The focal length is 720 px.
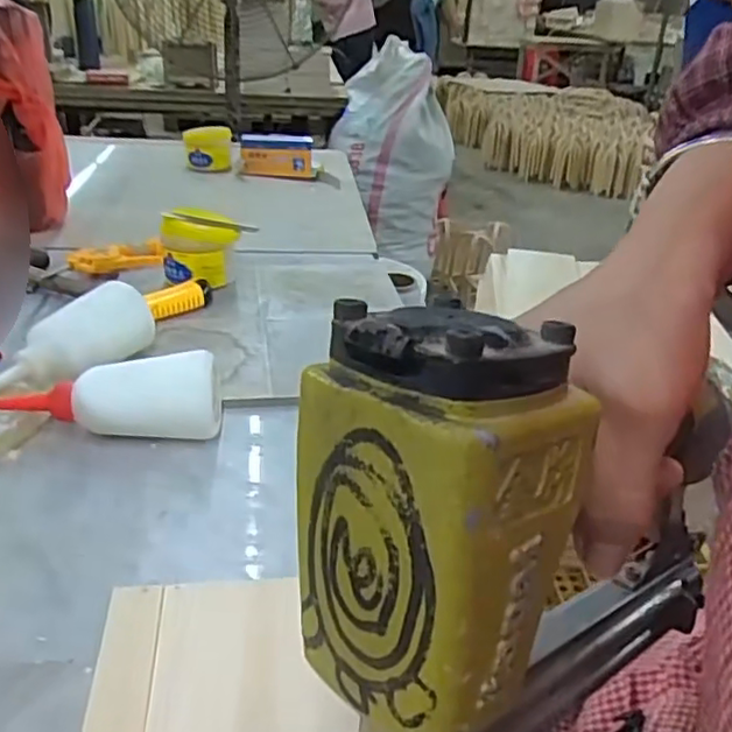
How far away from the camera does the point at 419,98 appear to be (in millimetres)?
2005

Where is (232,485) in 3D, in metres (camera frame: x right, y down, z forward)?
(-0.092, 0.083, 0.500)

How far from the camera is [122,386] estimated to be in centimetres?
51.6

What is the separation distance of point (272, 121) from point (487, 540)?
2.112 meters

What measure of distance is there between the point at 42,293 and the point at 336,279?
30.6 cm

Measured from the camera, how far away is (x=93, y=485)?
1.614 ft

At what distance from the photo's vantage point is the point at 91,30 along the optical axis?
2.319 meters

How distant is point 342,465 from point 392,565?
0.084 feet

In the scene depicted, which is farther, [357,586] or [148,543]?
[148,543]

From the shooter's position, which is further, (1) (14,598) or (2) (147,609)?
(1) (14,598)

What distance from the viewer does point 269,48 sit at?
6.130 ft

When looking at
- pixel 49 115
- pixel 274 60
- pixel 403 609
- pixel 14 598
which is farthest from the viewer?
pixel 274 60

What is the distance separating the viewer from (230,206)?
1.221m

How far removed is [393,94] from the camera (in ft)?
6.712

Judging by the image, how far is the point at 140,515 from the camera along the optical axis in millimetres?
467

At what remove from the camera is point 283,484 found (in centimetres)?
50.3

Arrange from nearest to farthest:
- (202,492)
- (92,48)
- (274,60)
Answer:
1. (202,492)
2. (274,60)
3. (92,48)

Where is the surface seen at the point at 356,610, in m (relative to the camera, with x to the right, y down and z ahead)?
(-0.002, 0.059, 0.175)

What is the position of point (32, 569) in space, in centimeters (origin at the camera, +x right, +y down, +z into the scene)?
(-19.6, 11.9, 42.4)

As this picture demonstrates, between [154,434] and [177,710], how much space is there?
28.7cm

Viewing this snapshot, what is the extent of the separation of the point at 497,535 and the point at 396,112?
2.000 meters

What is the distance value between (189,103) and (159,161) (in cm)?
100.4

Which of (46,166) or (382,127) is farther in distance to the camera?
(382,127)
